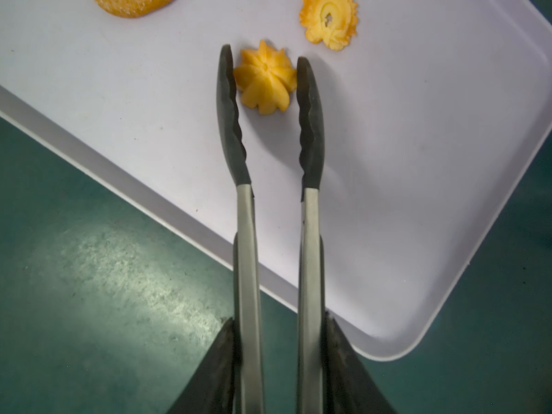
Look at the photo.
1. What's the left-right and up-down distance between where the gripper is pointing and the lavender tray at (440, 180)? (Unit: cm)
Right 12.6cm and up 2.0cm
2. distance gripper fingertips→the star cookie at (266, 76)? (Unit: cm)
13.9cm
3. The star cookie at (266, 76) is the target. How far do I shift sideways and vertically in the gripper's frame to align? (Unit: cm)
Left 0.9cm and up 8.8cm
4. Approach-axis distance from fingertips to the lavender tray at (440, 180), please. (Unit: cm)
10.9cm
